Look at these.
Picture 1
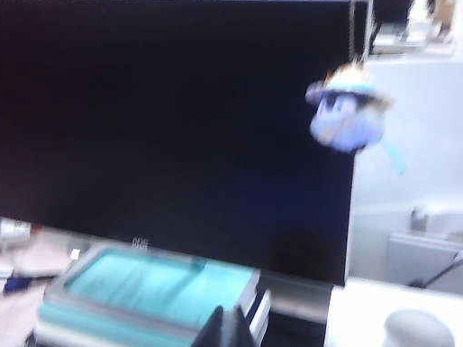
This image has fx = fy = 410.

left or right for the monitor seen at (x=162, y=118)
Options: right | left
left
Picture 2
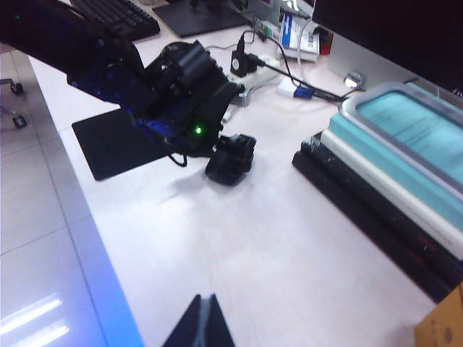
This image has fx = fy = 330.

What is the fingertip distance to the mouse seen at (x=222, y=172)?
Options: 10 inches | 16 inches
16 inches
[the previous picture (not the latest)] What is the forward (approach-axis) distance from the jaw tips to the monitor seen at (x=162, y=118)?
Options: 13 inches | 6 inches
13 inches
